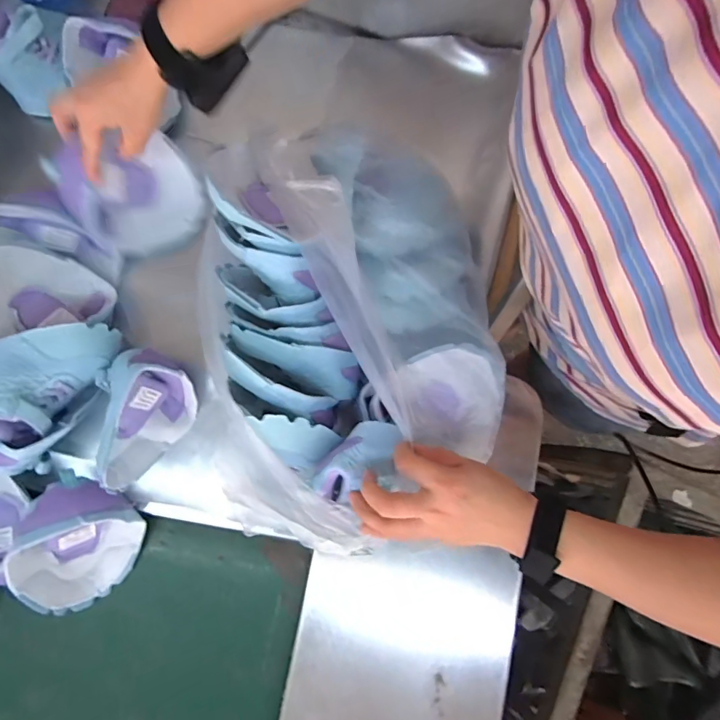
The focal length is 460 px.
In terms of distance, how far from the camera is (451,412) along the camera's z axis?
450 mm

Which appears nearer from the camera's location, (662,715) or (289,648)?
(289,648)

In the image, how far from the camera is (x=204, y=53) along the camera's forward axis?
38.8 centimetres

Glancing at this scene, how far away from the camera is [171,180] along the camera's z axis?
0.520 metres

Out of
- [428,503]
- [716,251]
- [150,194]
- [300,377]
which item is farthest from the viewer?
[150,194]

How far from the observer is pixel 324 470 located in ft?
1.375

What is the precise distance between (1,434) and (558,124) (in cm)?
52.0

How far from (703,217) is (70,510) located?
22.30 inches

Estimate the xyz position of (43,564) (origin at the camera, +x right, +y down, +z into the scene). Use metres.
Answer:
(-0.336, 0.217, 0.492)

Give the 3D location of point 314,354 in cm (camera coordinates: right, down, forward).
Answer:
(-4.4, -0.5, 44.5)

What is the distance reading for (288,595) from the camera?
0.545 m

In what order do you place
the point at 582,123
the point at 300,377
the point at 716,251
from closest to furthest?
the point at 716,251
the point at 582,123
the point at 300,377

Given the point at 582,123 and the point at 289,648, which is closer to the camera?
the point at 582,123

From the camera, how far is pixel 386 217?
0.461m

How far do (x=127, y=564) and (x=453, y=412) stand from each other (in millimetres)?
416

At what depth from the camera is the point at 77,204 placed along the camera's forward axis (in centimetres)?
49.5

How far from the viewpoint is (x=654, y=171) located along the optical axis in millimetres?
219

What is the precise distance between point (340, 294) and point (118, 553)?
400 millimetres

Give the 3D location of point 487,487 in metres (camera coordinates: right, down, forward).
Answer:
(0.103, 0.103, 0.373)

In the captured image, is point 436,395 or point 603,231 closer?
point 603,231

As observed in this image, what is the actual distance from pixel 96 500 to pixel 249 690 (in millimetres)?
277

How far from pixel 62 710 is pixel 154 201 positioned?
0.577m

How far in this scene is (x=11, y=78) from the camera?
0.544 m
